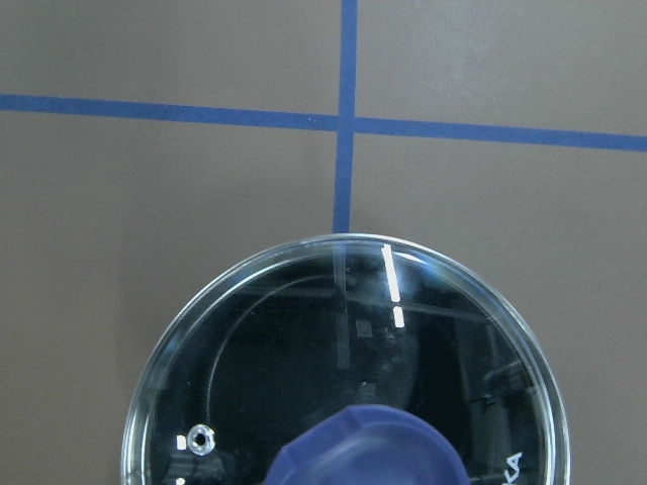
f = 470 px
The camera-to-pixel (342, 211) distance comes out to 0.283 m.
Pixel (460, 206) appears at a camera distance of 0.286 m.
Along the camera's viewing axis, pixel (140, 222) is 0.278 m out.
